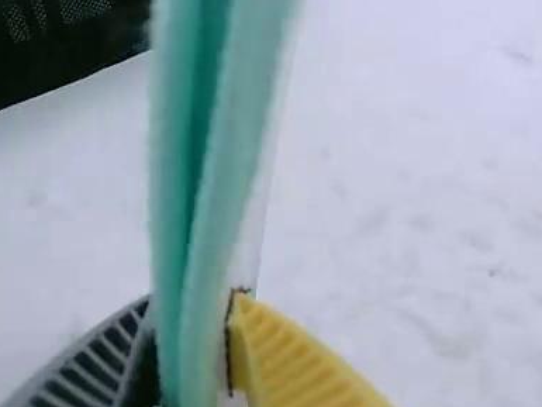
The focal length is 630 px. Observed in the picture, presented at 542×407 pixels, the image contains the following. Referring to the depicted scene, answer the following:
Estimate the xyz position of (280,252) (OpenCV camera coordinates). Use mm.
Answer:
(5, 25, 325)

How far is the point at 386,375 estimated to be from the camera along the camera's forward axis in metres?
0.262

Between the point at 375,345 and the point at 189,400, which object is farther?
the point at 375,345

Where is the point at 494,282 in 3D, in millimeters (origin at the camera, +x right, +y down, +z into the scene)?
(99, 35, 294)

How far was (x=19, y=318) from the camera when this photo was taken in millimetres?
309

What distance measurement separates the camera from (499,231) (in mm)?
319

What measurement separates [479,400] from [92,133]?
0.309 metres

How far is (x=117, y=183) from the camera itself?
39.0cm

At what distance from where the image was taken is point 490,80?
0.425 meters

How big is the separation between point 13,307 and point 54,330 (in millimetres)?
32

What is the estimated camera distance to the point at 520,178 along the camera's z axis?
347 mm

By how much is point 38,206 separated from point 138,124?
0.321 feet

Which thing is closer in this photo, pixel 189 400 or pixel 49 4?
pixel 189 400

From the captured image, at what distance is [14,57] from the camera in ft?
1.936

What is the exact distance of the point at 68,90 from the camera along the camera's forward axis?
49.7 centimetres

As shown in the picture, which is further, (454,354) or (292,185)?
(292,185)

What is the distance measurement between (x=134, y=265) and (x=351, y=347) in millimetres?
123

